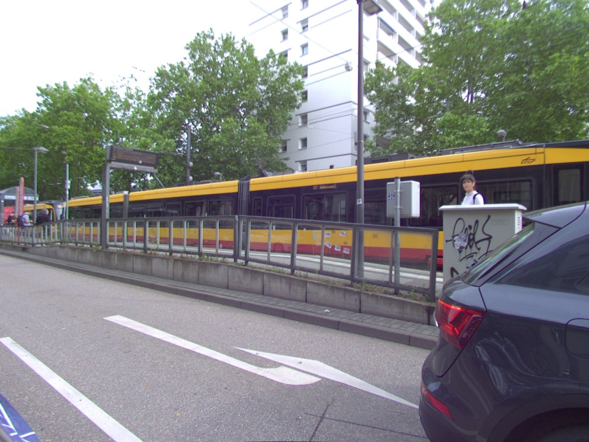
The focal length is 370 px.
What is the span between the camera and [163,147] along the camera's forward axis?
34.3m

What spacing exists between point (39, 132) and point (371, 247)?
44.2 metres

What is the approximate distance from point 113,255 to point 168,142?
25886 mm

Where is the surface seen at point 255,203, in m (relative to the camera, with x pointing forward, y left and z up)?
(15.19, 1.62, 0.70)

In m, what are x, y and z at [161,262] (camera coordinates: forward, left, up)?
(8.83, 3.22, -0.98)

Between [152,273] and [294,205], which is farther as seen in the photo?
[294,205]

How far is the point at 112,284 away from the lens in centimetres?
891

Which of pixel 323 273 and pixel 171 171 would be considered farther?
pixel 171 171

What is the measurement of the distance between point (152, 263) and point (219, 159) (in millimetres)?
29496

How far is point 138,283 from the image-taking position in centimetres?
844

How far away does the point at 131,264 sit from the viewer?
9.75 meters

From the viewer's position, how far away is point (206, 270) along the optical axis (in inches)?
300

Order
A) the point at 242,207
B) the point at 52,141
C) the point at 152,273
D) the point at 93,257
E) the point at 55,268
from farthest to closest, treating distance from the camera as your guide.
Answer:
the point at 52,141
the point at 242,207
the point at 55,268
the point at 93,257
the point at 152,273

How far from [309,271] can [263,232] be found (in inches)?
351

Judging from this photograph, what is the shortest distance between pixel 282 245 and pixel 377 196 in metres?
4.03

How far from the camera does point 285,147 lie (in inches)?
1813

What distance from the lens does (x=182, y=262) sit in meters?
8.23

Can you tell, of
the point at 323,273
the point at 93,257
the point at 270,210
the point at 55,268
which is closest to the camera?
the point at 323,273

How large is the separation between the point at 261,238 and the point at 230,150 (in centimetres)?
2216

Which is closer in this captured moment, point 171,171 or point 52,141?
point 171,171

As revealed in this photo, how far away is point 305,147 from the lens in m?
44.3

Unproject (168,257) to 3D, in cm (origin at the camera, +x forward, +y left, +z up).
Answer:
(868, 301, -85)

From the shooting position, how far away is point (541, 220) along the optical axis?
2120 mm
